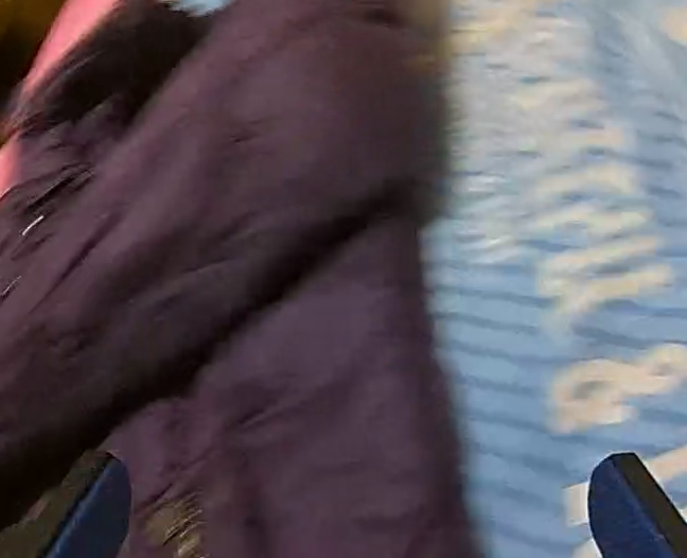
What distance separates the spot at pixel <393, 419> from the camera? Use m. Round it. 0.20 metres
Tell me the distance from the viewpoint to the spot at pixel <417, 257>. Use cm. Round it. 23 centimetres
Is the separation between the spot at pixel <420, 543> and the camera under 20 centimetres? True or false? true
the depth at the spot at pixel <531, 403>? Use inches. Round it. 7 inches
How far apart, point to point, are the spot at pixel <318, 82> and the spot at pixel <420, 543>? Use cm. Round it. 18 centimetres
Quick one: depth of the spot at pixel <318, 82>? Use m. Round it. 0.26 metres
